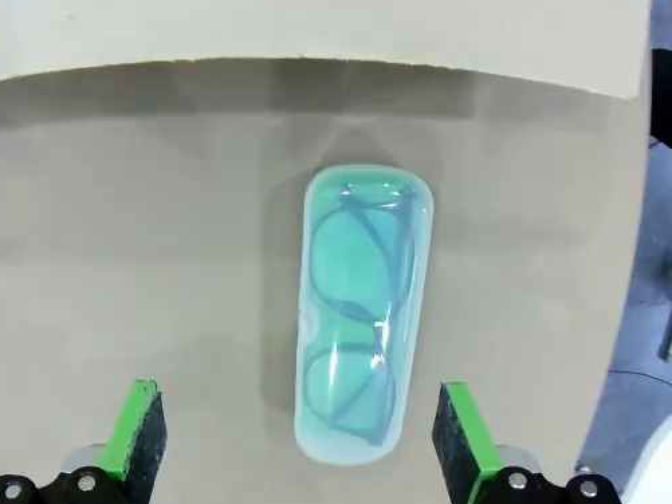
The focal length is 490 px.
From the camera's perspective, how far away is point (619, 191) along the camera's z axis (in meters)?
0.263

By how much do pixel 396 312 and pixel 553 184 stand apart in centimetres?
11.8

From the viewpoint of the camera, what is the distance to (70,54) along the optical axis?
0.434 feet

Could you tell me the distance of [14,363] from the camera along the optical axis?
0.239 metres

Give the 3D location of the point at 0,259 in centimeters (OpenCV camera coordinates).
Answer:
(-18.4, 0.2, 22.1)

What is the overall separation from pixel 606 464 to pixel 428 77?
1825 millimetres

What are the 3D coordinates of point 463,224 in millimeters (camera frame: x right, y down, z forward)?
(69, -15, 255)

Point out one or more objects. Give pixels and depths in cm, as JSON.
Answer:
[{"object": "mint case", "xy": [360, 315], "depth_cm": 23.4}]

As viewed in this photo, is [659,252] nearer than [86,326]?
No

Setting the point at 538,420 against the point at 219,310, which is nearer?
the point at 219,310

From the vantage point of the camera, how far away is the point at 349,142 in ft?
0.767

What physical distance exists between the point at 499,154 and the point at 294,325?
5.66 inches

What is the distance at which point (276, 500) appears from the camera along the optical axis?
11.55 inches

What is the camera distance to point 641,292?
1285mm

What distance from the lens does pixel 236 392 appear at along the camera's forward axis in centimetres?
26.4

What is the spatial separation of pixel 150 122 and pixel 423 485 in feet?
0.941

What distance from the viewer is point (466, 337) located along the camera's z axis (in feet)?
0.903

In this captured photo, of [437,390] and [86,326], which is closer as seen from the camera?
[86,326]
